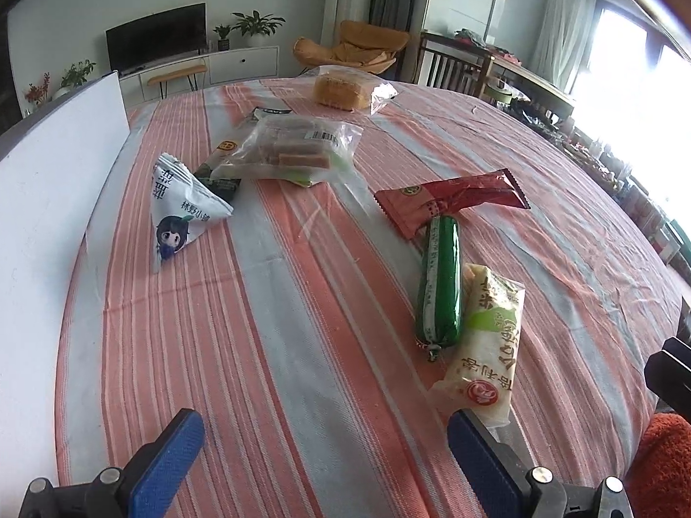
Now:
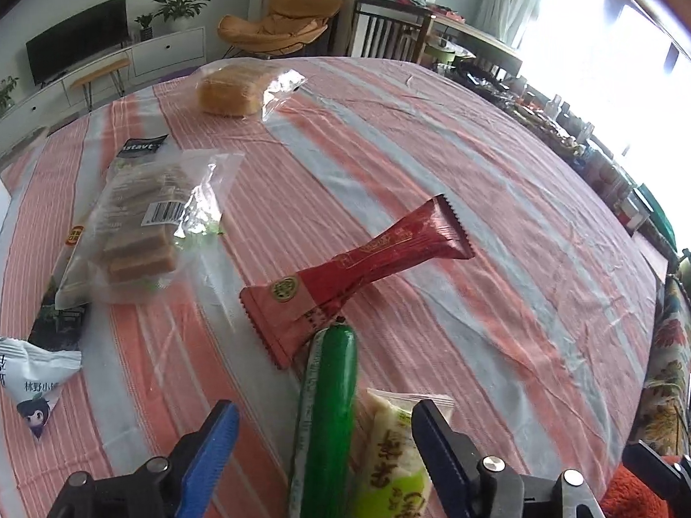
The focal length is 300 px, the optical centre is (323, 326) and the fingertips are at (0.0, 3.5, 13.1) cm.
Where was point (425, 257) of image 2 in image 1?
[499, 197]
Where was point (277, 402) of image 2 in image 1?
[403, 258]
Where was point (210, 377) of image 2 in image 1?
[350, 238]
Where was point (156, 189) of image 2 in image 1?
[307, 126]
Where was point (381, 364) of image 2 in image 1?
[471, 255]
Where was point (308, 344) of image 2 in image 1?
[426, 225]
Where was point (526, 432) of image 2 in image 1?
[579, 334]
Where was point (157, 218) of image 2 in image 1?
[316, 137]
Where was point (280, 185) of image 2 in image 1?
[389, 153]
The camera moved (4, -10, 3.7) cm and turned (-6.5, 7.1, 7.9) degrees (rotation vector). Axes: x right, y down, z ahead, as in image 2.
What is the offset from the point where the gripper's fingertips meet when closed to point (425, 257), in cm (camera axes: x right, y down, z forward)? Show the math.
Same point in image 1: (499, 197)
Lens distortion: too large to triangulate
Estimated depth ≈ 14.7 cm
Right of the camera ≈ 5.3 cm
Down from the camera ≈ -3.6 cm
Offset = (right, down, depth) - fingertips = (5.3, -3.6, 14.7) - (0.0, 3.5, 13.1) = (5.3, -7.1, 1.6) cm
Between the fingers? no
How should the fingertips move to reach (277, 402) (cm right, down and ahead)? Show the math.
Same point in image 1: (403, 258)
Lens distortion: small
Without the rotation = (403, 258) rotated by (6.5, -7.1, -7.9) degrees = (354, 215)
Disparity in y = 215 - 402 = -187 px
Pixels from centre = 215 - 326 = -111 px
Depth = (focal length * move down - pixels from centre * move ahead) / disparity = (300 * (-10) - (-111) * 3.7) / (-187) = (-3000 - (-410.7)) / (-187) = -2589.3 / (-187) = 13.8 cm
Right of the camera ≈ -2.2 cm
Down from the camera ≈ 3.7 cm
Offset = (right, down, depth) - fingertips = (-2.2, 3.7, 13.8) - (0.0, 3.5, 13.1) = (-2.2, 0.2, 0.7) cm
Between the fingers? maybe
